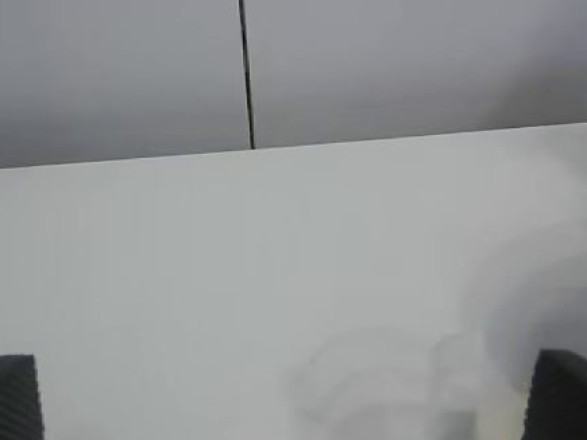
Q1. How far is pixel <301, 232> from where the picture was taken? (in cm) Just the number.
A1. 43.6

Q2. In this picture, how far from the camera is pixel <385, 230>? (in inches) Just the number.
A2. 17.2

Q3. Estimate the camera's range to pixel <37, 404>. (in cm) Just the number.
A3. 12.1

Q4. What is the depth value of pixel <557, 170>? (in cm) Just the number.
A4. 48.7

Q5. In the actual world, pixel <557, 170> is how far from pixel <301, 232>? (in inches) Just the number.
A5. 7.5

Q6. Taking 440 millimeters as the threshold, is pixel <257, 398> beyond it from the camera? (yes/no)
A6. No

